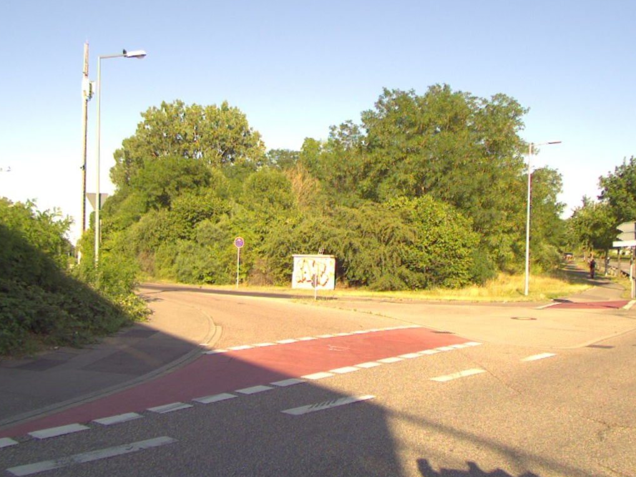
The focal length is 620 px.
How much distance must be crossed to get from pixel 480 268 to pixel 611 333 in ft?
77.9

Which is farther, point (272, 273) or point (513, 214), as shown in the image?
point (513, 214)

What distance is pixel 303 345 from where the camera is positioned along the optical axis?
464 inches

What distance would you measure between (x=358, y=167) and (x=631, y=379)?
4525 centimetres

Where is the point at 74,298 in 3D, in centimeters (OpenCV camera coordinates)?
(-518, 122, 1269)

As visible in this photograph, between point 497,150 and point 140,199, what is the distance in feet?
94.2

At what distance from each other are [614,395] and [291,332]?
282 inches

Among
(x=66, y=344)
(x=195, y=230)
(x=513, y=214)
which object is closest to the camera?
(x=66, y=344)

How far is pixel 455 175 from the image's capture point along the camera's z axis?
151 feet

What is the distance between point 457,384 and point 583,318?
1258cm

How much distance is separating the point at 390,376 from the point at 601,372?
3.36 meters

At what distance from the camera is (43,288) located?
12059 mm

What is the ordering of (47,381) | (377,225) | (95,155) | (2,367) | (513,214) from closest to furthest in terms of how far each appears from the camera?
(47,381) → (2,367) → (95,155) → (377,225) → (513,214)

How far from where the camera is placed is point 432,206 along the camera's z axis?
38.2 meters

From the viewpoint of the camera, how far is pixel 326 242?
121ft

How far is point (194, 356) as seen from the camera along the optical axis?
1029 centimetres

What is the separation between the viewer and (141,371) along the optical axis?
8722mm

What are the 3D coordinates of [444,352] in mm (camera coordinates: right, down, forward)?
(2264, 1991, 11390)

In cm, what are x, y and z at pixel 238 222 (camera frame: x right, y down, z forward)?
(-568, -106, 4360)

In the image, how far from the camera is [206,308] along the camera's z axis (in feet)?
62.4

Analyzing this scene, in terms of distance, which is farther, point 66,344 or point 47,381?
point 66,344

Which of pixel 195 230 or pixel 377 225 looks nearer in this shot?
pixel 377 225

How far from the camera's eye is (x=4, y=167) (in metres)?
51.2
